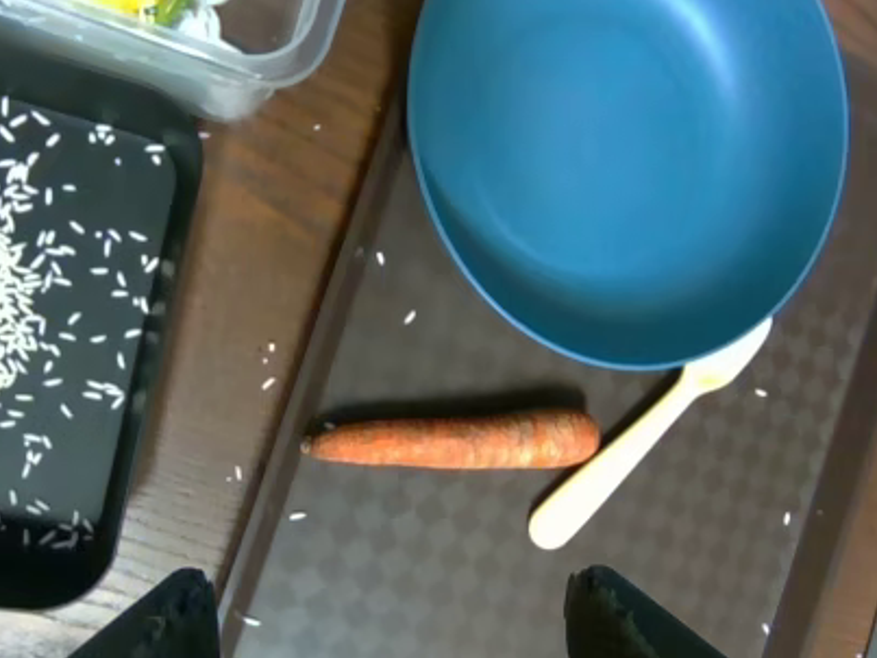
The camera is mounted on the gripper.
How far ahead, along the approach direction, is the orange carrot at 542,439 from the gripper fingers? Roughly is fine. Reply in plain English.
Answer:
About 19 cm along the axis.
Would lining up on the orange carrot at 542,439 mean heading right?
Answer:
yes
